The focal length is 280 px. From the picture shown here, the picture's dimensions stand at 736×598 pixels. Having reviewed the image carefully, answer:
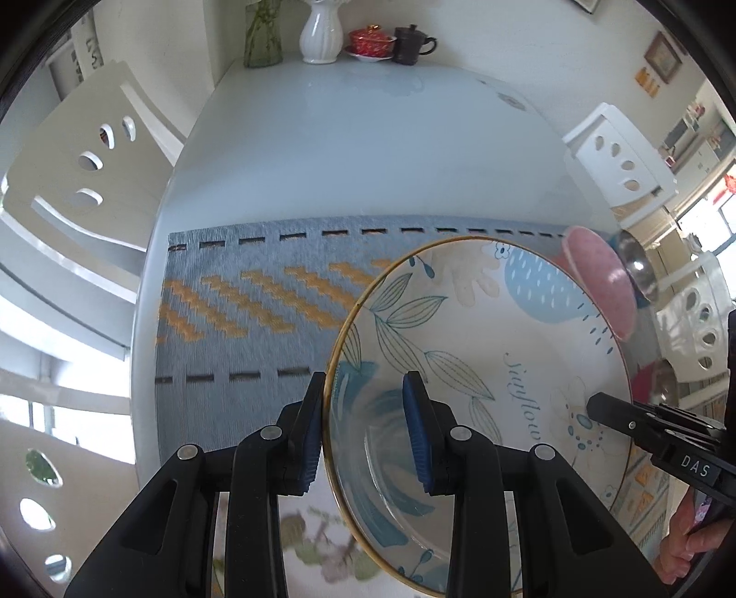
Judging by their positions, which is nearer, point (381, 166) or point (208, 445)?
point (208, 445)

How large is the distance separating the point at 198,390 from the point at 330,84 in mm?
527

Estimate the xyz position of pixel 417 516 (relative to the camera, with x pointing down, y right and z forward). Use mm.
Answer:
(99, 25, 105)

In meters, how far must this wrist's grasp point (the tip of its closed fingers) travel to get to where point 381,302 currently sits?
0.038

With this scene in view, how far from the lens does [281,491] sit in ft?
0.219

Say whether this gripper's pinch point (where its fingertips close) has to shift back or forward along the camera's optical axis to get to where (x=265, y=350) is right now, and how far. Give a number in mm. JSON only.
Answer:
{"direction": "forward", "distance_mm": 86}

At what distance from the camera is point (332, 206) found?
0.280m

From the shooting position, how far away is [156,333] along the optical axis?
0.204 metres

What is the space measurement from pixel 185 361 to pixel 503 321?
0.793ft

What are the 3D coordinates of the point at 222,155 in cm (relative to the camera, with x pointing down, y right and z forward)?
(-19.6, -18.5, 29.5)

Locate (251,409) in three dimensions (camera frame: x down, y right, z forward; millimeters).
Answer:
(79, -89, 198)

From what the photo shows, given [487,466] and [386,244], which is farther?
[386,244]

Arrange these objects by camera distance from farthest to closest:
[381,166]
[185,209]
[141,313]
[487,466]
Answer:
[381,166] > [185,209] > [141,313] > [487,466]

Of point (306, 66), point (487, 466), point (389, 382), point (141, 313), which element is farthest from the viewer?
point (306, 66)

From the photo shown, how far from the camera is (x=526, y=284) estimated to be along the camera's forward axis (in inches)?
6.16

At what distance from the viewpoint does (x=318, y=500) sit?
17.1cm

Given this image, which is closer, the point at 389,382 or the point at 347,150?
the point at 389,382

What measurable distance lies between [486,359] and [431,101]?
19.72 inches

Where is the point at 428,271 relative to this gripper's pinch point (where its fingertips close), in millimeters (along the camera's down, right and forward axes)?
(-53, 33, 11)

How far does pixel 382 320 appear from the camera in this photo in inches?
5.19

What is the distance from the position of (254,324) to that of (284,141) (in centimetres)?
25.0

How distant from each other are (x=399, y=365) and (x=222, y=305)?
171 mm

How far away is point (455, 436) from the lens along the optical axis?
0.075 m

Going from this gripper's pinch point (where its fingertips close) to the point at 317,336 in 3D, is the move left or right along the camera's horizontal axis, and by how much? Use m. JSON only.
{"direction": "left", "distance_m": 0.039}

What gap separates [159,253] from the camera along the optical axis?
231 millimetres

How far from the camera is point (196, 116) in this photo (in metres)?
0.411

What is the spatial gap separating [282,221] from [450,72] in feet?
2.218
